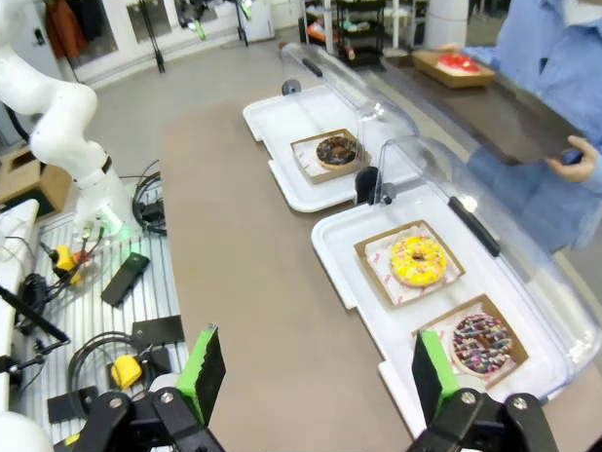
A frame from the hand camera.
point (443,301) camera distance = 52.2 cm.
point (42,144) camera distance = 60.7 cm.
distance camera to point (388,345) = 48.3 cm.
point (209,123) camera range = 95.0 cm.
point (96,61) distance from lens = 328.5 cm.
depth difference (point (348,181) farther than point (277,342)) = 19.2 cm.
